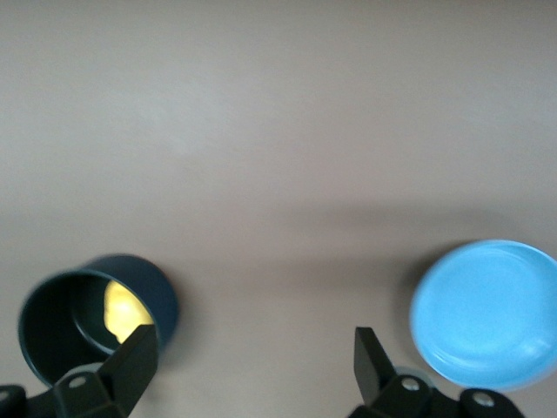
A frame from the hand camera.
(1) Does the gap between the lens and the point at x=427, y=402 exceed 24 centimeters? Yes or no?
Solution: No
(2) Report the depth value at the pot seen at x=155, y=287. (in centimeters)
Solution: 42.2 centimeters from the camera.
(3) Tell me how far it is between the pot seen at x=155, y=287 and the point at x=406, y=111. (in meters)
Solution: About 0.380 meters.
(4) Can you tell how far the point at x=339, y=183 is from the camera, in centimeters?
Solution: Roughly 42.9 centimeters from the viewpoint.
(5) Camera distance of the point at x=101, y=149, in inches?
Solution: 17.3 inches, roughly.
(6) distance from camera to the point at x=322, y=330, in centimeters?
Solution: The camera is 46.1 centimeters from the point at x=322, y=330.
